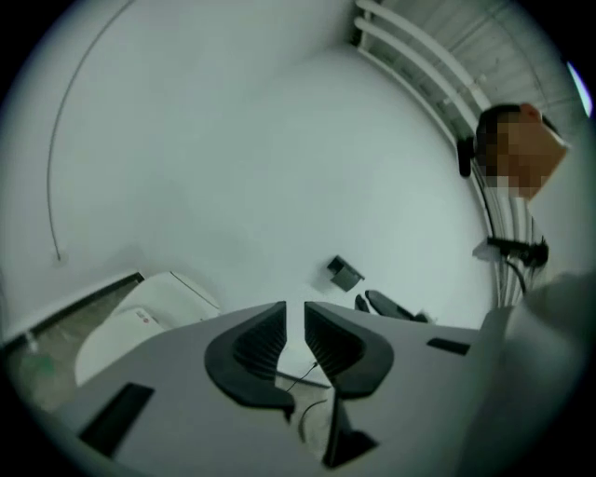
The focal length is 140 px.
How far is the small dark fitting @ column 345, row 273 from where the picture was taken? 702 mm.
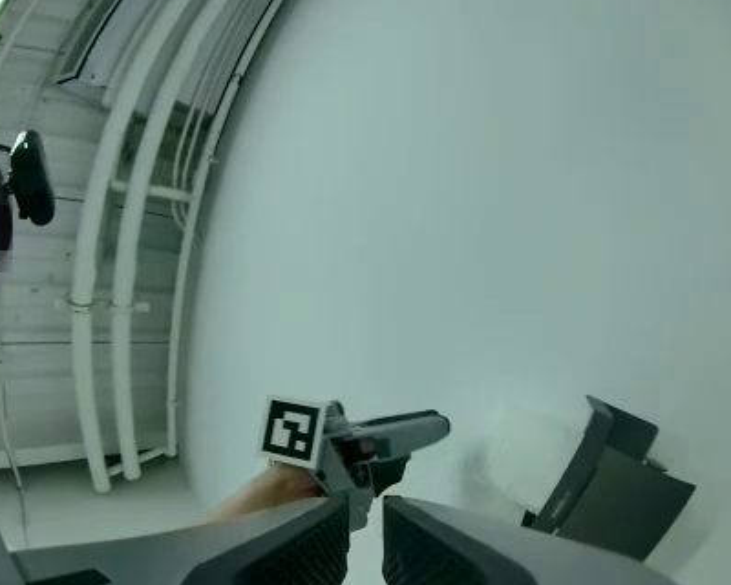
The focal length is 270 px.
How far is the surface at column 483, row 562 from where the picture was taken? 44 mm.
